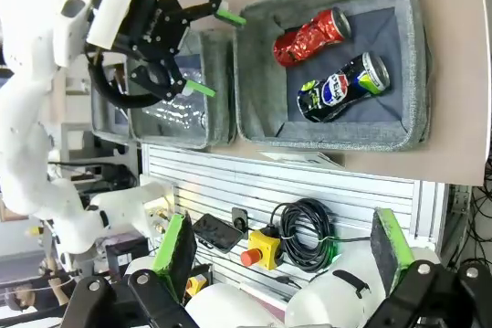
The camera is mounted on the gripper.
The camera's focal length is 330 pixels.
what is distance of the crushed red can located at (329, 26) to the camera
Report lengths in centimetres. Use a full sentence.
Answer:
The crushed red can located at (329, 26) has a depth from the camera of 44.2 centimetres.
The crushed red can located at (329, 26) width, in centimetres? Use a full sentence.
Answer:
A grasp on the crushed red can located at (329, 26) requires a jaw opening of about 4.5 centimetres.
